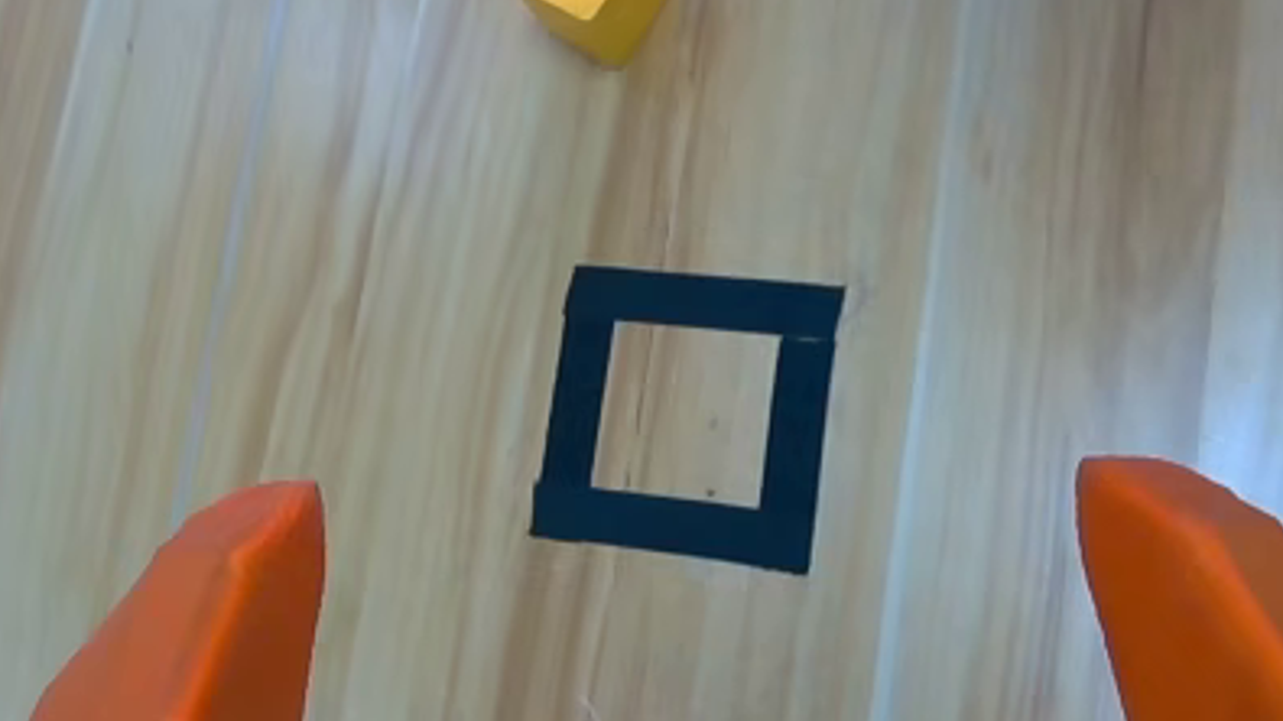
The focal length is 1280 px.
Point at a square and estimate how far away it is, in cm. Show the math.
Location: (768, 534)
Endpoints: (670, 549), (702, 278)
Size in pixels = √((702 − 670)² + (549 − 278)²) = 273 px
True size ≈ 9.9 cm
Depth = focal length × true size ÷ size in pixels = 1280 × 9.9 ÷ 273 = 46.4 cm
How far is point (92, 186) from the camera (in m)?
0.557
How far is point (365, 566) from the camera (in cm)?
48.8
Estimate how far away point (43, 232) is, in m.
0.560
